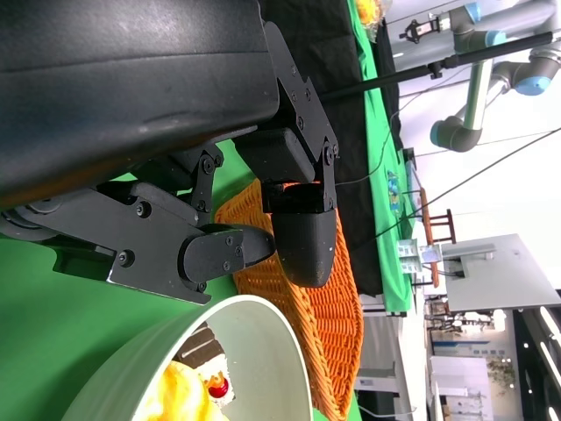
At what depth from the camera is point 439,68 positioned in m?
0.745

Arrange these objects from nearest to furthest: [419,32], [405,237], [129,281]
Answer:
1. [129,281]
2. [405,237]
3. [419,32]

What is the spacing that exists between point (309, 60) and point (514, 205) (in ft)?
5.596

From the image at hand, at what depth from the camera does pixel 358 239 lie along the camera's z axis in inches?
39.37

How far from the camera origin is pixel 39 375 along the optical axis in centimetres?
19.0

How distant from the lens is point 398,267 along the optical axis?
100.6cm

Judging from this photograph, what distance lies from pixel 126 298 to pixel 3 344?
79 millimetres

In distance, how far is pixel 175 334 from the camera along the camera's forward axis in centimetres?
16.3

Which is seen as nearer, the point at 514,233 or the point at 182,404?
the point at 182,404

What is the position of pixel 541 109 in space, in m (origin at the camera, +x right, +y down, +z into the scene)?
(1.339, -0.537, 1.778)

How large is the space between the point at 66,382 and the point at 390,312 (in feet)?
3.327

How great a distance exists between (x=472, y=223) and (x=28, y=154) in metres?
2.346

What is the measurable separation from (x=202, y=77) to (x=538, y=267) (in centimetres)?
161.0

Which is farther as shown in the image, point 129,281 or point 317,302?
point 317,302

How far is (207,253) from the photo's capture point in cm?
10.3

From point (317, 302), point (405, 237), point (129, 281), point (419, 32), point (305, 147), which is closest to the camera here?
point (129, 281)

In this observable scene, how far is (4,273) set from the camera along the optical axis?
0.180 m

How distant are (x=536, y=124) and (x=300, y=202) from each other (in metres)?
2.219

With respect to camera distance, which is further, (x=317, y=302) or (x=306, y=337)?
(x=317, y=302)

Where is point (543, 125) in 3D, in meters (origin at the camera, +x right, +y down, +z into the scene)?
(1.383, -0.461, 1.824)

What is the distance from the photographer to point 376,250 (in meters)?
0.993

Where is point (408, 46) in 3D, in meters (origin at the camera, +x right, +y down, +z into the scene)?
(0.563, -0.768, 1.579)

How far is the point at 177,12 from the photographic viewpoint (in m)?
0.063
